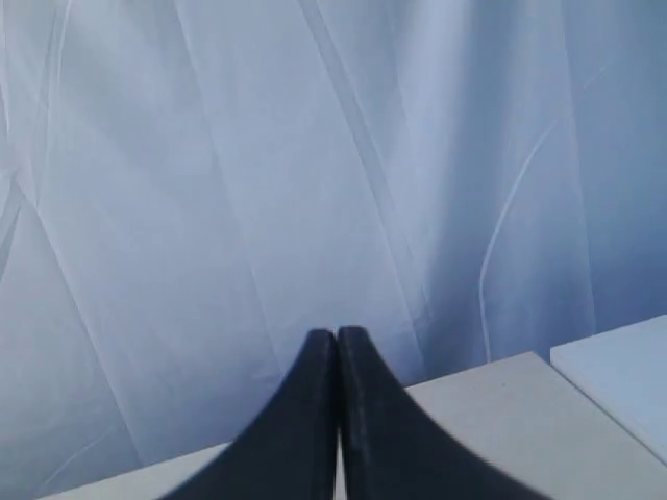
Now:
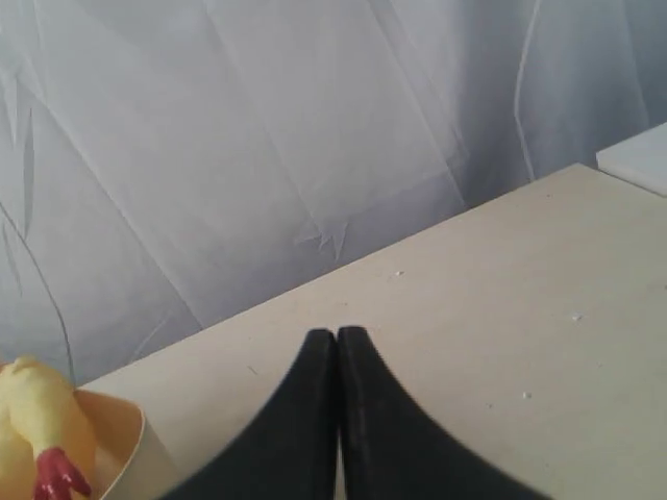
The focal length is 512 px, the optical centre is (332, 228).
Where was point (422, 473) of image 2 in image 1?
on the gripper
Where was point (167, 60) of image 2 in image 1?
[170, 191]
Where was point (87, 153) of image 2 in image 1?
[66, 262]
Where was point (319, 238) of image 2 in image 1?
[278, 375]
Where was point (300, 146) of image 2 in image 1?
[279, 287]
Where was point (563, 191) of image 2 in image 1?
[517, 381]
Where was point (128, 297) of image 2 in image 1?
[67, 409]
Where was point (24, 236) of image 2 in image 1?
out of view
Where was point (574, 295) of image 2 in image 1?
out of view
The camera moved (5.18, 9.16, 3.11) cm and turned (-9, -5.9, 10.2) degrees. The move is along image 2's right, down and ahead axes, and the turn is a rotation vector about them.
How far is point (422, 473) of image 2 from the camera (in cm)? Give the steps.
Same point in image 1: it moves with the camera, so can't triangulate
Depth ~ 6.4 cm
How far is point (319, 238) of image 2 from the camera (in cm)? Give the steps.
Same point in image 1: (278, 375)
Lens distortion: small
Without the rotation = (278, 375) rotated by (9, 5.9, -10.2) degrees = (351, 293)
Disparity in y = 293 - 238 = 55 px
Pixels from centre = 293 - 228 = 65 px
Depth = (focal length * move down - pixels from centre * move ahead) / disparity = (512 * 9.16 - 65 * 3.11) / 55 = (4689.92 - 202.15) / 55 = 4487.77 / 55 = 81.6 cm
